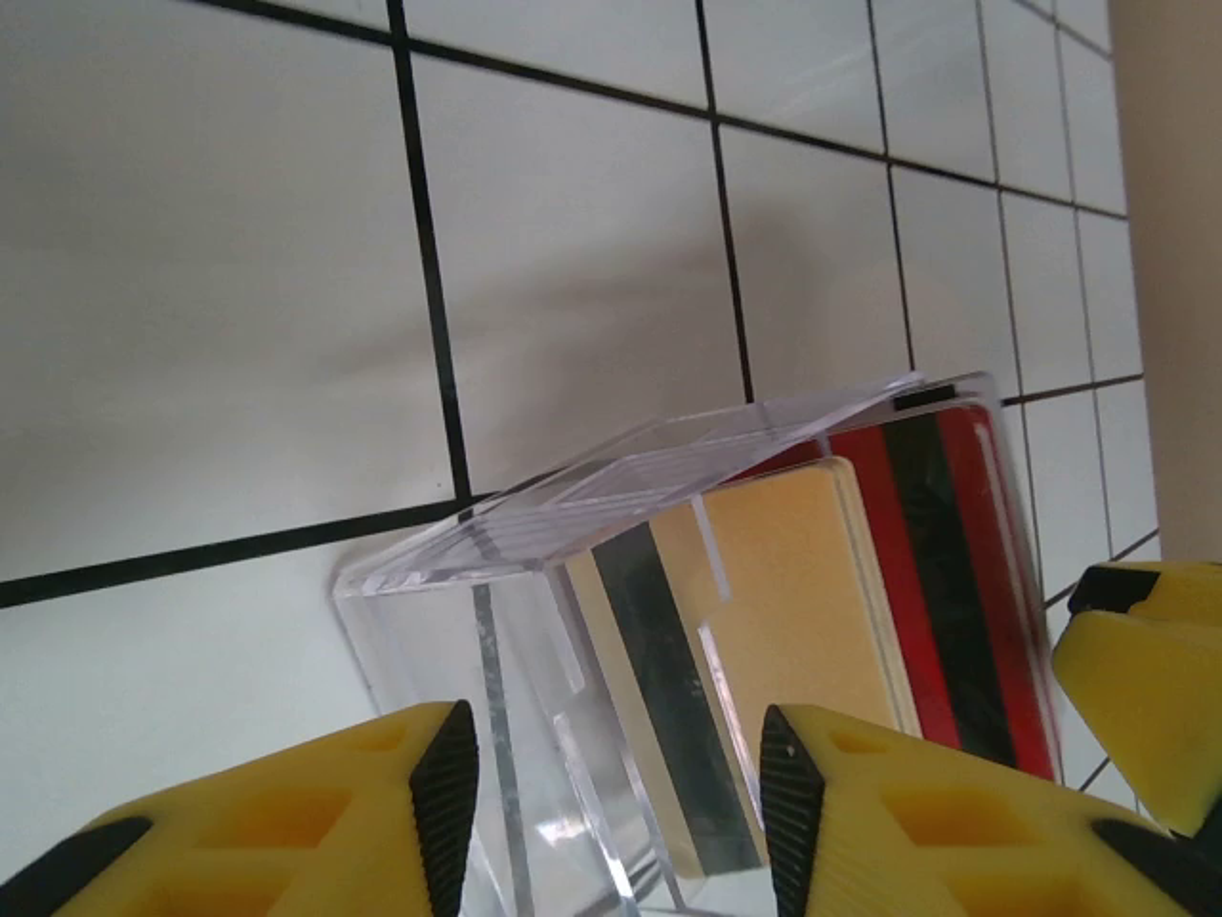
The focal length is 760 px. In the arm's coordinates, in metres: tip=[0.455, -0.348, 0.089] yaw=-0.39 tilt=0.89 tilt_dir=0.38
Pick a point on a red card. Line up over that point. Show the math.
Red card: pixel (974, 556)
Going straight down, the gripper lands at: (370, 668)
Gap right in the picture ≈ 0.090 m
Gap up in the picture ≈ 0.021 m
Picture right, in the arm's axes = (cos(yaw), sin(yaw)) = (cos(-0.39), sin(-0.39)) = (0.925, -0.380)
Picture up, in the arm's axes = (-sin(yaw), cos(yaw)) = (0.380, 0.925)
Move = gap right * picture right + gap up * picture up = 0.090 * (0.925, -0.380) + 0.021 * (0.380, 0.925) = (0.091, -0.015) m
Target = tip + move = (0.455, -0.348) + (0.091, -0.015) = (0.546, -0.363) m
Distance to move = sqrt(0.091^2 + (-0.015)^2) = 0.092 m
Lined up already (within 0.02 m)? 0.092 >= 0.02, so no
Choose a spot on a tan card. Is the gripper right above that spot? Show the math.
Tan card: pixel (802, 593)
Going straight down, the gripper lands at: (370, 668)
Gap right in the picture ≈ 0.062 m
Gap up in the picture ≈ 0.014 m
Picture right, in the arm's axes = (cos(yaw), sin(yaw)) = (cos(-0.39), sin(-0.39)) = (0.925, -0.380)
Picture up, in the arm's axes = (-sin(yaw), cos(yaw)) = (0.380, 0.925)
Move = gap right * picture right + gap up * picture up = 0.062 * (0.925, -0.380) + 0.014 * (0.380, 0.925) = (0.063, -0.011) m
Target = tip + move = (0.455, -0.348) + (0.063, -0.011) = (0.518, -0.359) m
Distance to move = sqrt(0.063^2 + (-0.011)^2) = 0.064 m
Lined up (within 0.02 m)? 0.064 >= 0.02, so no
